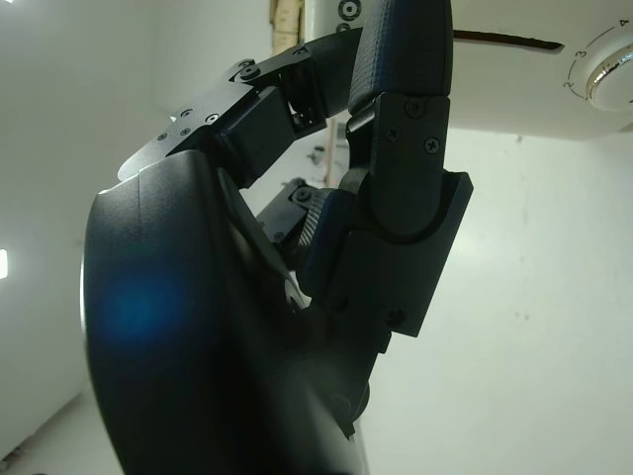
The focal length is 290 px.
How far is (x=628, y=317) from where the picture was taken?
14.6 cm

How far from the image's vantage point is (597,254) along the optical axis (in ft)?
0.547

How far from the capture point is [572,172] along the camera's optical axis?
0.189 metres

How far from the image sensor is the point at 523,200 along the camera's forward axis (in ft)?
0.759

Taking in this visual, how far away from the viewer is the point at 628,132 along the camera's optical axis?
154mm

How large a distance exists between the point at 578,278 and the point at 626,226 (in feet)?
0.137

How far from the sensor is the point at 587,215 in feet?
0.576

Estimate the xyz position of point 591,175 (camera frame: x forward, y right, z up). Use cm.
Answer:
(17.4, 17.1, 3.3)

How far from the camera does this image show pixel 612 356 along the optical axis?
5.98 inches

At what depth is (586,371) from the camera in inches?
6.54

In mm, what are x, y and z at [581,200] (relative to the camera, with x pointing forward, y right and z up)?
(181, 170, 19)

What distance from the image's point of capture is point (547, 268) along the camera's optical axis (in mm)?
202

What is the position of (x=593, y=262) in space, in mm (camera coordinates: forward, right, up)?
(169, 167, -19)
